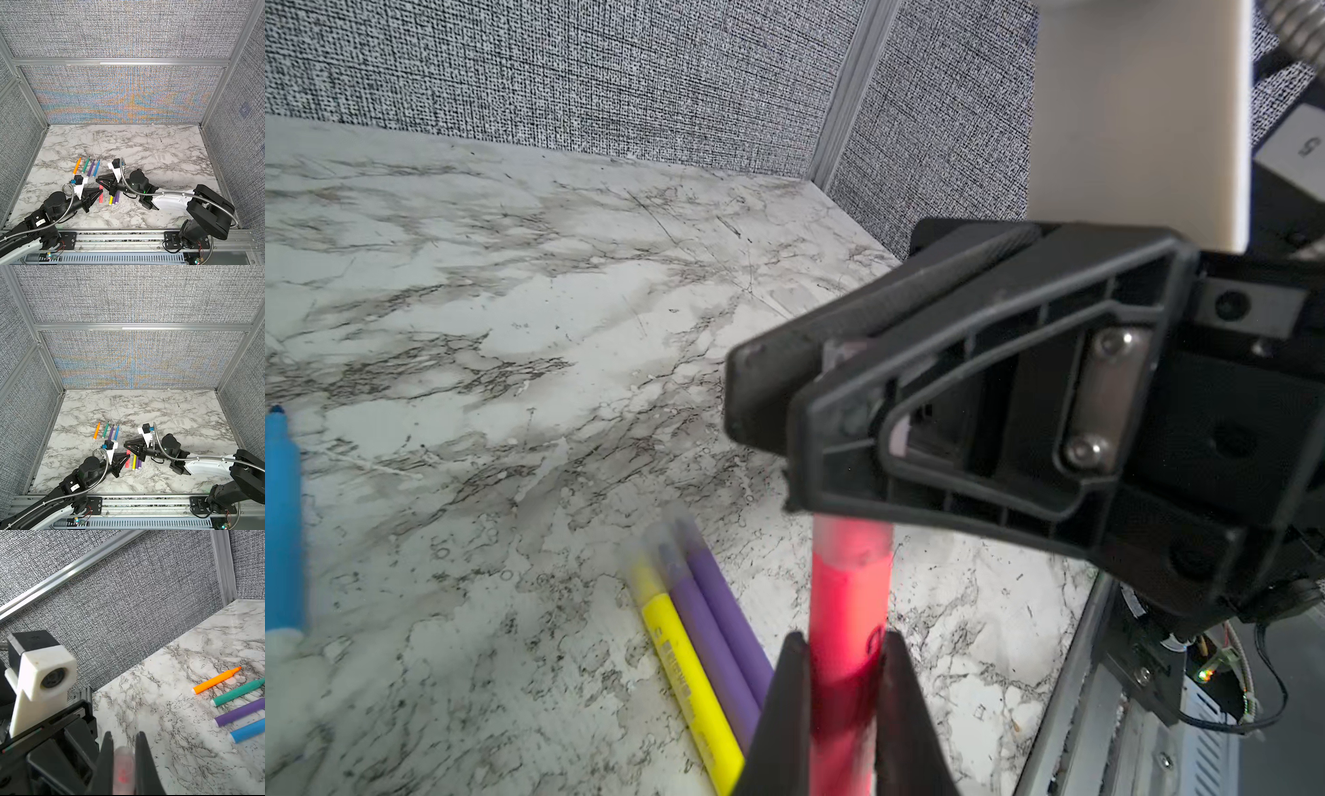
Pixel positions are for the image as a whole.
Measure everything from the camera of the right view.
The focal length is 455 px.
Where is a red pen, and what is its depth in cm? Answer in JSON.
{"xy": [851, 587], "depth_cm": 8.2}
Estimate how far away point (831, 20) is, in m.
0.718
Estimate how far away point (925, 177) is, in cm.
77.6
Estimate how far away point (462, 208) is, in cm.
39.1
